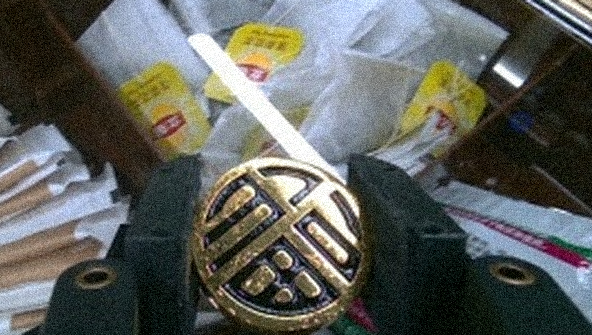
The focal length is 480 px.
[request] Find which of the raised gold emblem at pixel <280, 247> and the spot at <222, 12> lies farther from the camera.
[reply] The spot at <222, 12>.
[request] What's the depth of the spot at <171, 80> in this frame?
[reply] 0.158 metres.
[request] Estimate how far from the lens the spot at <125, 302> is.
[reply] 0.059 metres.
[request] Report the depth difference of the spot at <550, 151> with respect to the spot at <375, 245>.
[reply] 0.106 metres.
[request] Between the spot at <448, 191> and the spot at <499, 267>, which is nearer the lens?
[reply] The spot at <499, 267>.
